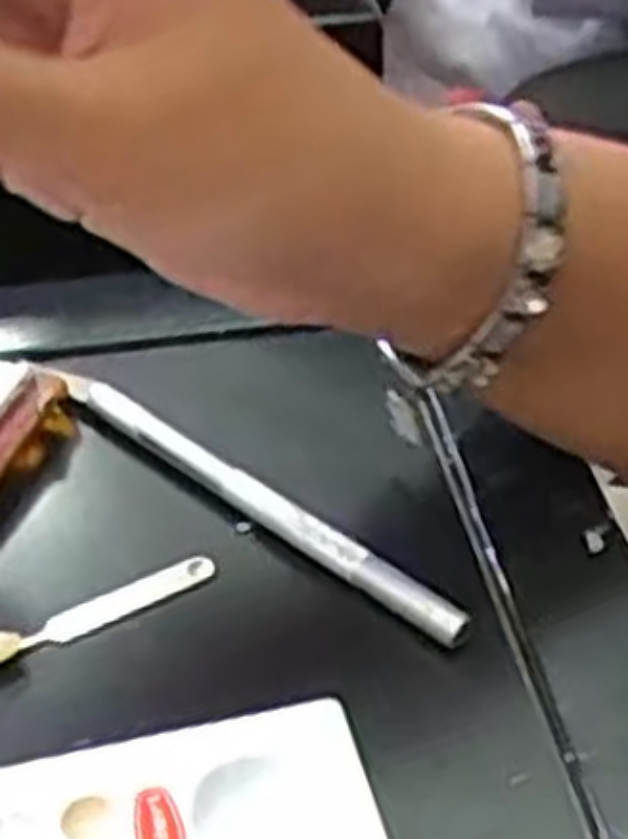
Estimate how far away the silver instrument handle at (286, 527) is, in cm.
30.8
